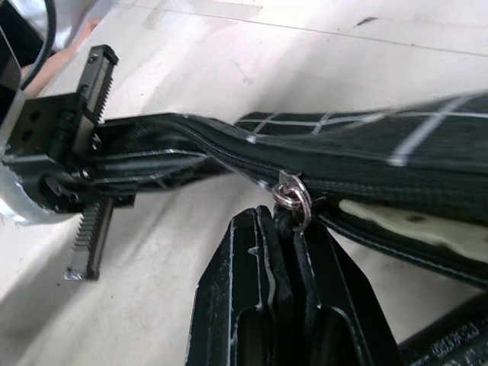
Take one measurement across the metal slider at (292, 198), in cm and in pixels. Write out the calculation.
True span ≈ 1.6 cm
Opposite edges: (280, 172), (306, 227)
Apparent span = √((306 − 280)² + (227 − 172)²) = 61 px
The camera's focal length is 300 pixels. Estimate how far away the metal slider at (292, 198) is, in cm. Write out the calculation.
Distance = focal length × true span ÷ apparent span = 300 × 1.6 ÷ 61 = 7.9 cm
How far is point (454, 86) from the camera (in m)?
0.162
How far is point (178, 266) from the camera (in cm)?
19.4
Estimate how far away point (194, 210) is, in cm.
20.6
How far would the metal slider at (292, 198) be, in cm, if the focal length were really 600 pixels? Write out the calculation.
Distance = focal length × true span ÷ apparent span = 600 × 1.6 ÷ 61 = 15.7 cm
